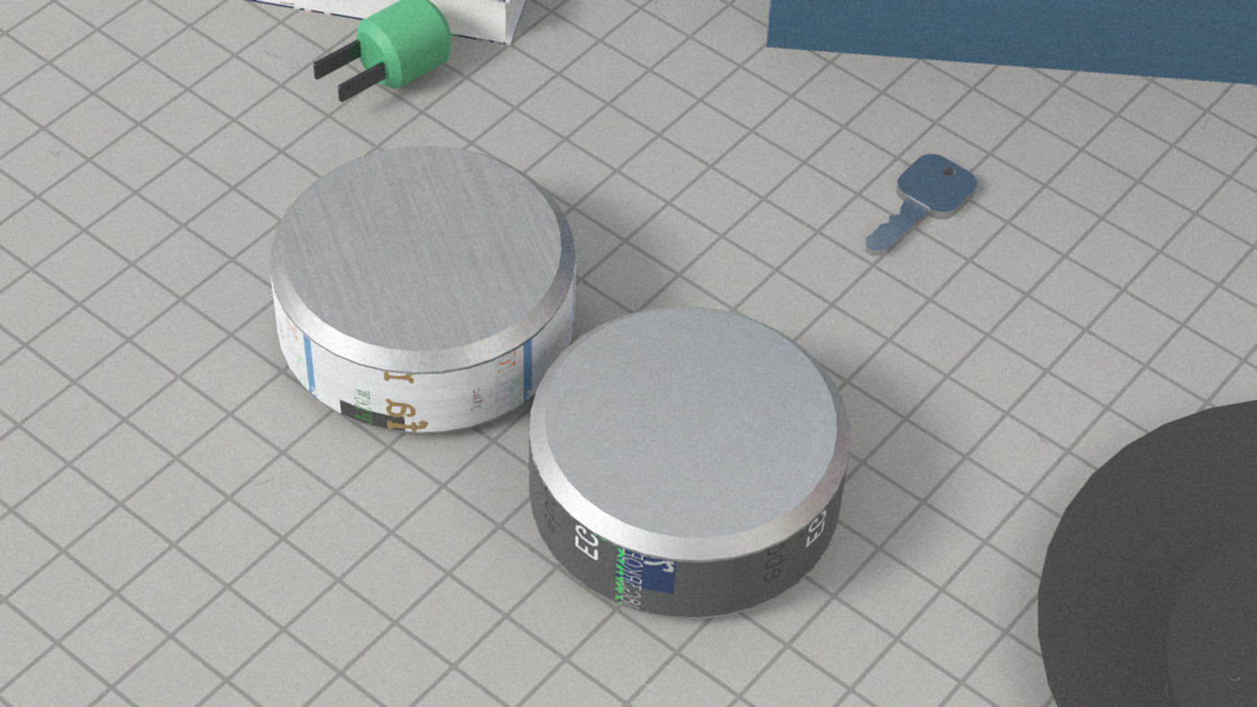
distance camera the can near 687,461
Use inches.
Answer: roughly 24.8 inches
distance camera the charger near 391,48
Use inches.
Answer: roughly 29.4 inches
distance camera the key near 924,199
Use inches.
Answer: roughly 29.0 inches
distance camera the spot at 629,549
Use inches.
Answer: roughly 24.3 inches
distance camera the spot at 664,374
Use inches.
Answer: roughly 25.5 inches
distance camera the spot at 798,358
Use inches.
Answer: roughly 25.7 inches
